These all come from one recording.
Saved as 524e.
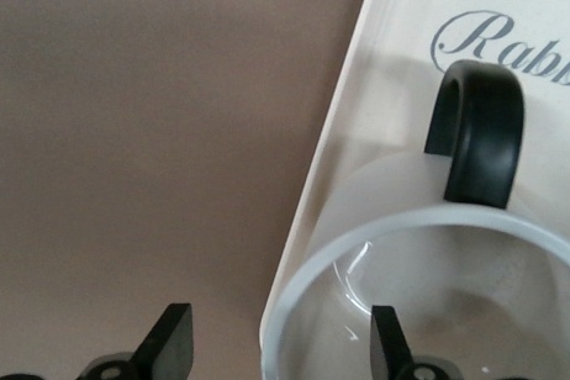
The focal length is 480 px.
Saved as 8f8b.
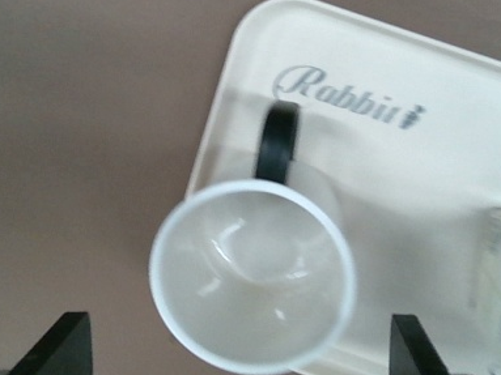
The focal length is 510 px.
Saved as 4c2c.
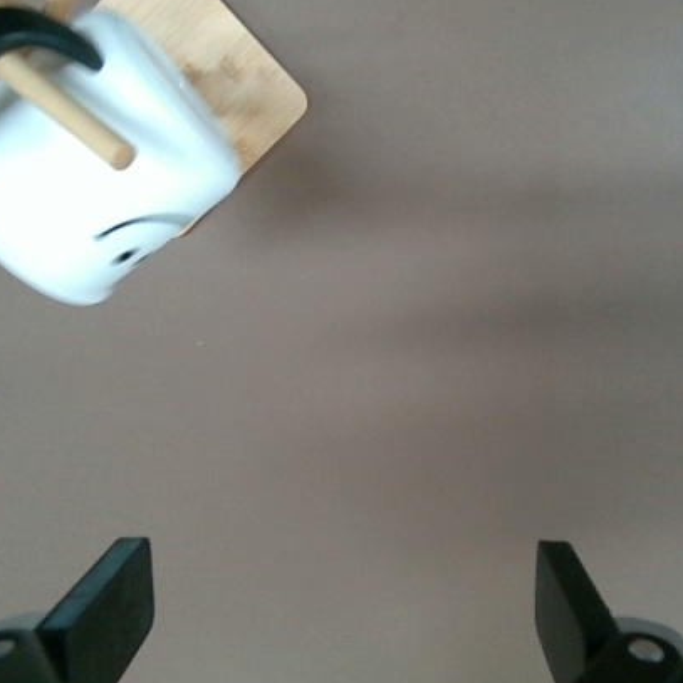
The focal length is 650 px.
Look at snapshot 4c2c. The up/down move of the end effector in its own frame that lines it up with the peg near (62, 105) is 5.1 inches up.
